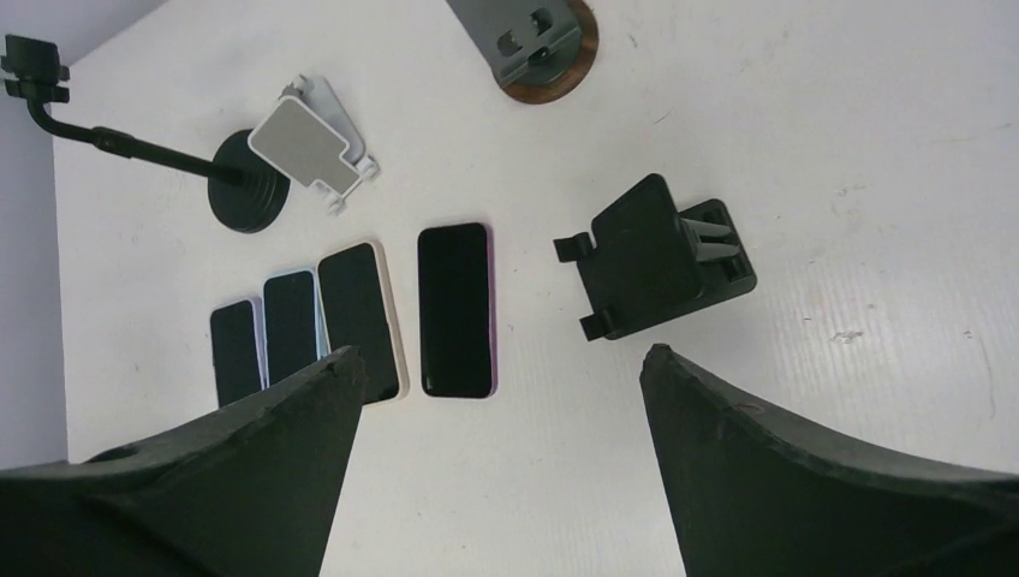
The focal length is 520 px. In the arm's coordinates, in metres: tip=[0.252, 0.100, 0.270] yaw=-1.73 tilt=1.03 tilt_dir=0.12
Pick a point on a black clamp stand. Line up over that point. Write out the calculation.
Black clamp stand: at (663, 267)
Going straight down, the gripper lands at: (656, 345)
Offset right in the image ≈ 0.023 m
Offset up in the image ≈ 0.042 m
Image right, in the arm's axes = (cos(yaw), sin(yaw)) = (cos(-1.73), sin(-1.73)) = (-0.159, -0.987)
Image up, in the arm's axes = (-sin(yaw), cos(yaw)) = (0.987, -0.159)
Move = offset right × image right + offset up × image up = 0.023 × (-0.159, -0.987) + 0.042 × (0.987, -0.159) = (0.038, -0.029) m
Goal = tip + move = (0.252, 0.100) + (0.038, -0.029) = (0.290, 0.071) m
Distance to move = √(0.038² + (-0.029)²) = 0.048 m
Lined up already (within 0.02 m)? 0.048 ≥ 0.02, so no
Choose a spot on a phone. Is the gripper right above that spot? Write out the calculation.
Phone: at (458, 367)
Going straight down, the gripper lands at: (656, 345)
Offset right in the image ≈ -0.164 m
Offset up in the image ≈ -0.018 m
Image right, in the arm's axes = (cos(yaw), sin(yaw)) = (cos(-1.73), sin(-1.73)) = (-0.159, -0.987)
Image up, in the arm's axes = (-sin(yaw), cos(yaw)) = (0.987, -0.159)
Move = offset right × image right + offset up × image up = -0.164 × (-0.159, -0.987) + (-0.018) × (0.987, -0.159) = (0.008, 0.165) m
Goal = tip + move = (0.252, 0.100) + (0.008, 0.165) = (0.260, 0.265) m
Distance to move = √(0.008² + 0.165²) = 0.165 m
Lined up (within 0.02 m)? 0.165 ≥ 0.02, so no
